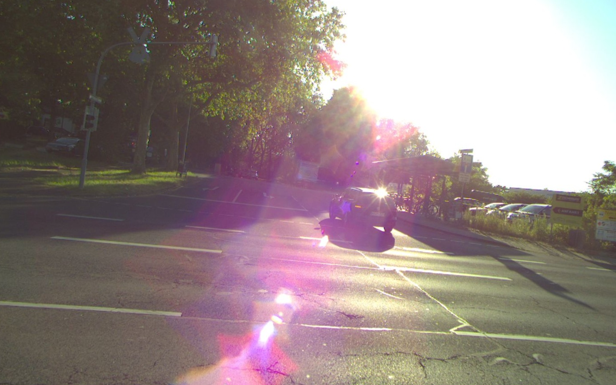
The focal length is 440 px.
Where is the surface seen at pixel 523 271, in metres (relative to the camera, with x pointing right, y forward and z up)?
(5.43, 10.76, -1.92)

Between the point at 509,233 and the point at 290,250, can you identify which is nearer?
the point at 290,250

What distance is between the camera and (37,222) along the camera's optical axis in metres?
9.92

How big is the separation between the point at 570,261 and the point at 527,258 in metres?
1.82

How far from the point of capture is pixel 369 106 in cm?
5947

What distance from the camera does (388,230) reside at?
15.1m

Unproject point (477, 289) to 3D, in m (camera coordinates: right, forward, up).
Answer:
(3.05, 7.75, -1.68)

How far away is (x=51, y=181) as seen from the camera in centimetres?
1819

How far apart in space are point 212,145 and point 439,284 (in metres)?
47.9

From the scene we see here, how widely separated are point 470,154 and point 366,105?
125ft

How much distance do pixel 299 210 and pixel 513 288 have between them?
13.9m

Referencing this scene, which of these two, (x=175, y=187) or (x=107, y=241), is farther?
(x=175, y=187)

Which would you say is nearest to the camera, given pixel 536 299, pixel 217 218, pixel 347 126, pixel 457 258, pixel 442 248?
pixel 536 299

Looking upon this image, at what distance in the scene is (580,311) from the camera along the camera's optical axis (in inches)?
275

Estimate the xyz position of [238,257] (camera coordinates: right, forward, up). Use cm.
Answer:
(-127, 829, -114)

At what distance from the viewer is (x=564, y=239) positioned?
19.3 meters

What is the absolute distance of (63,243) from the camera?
25.5 feet

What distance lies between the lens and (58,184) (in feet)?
58.7

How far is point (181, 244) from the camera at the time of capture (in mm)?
9003

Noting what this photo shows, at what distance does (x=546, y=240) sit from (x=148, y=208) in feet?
54.8

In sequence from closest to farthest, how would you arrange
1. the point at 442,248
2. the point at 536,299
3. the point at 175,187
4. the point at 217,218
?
the point at 536,299 → the point at 442,248 → the point at 217,218 → the point at 175,187

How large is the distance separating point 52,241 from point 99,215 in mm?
4659
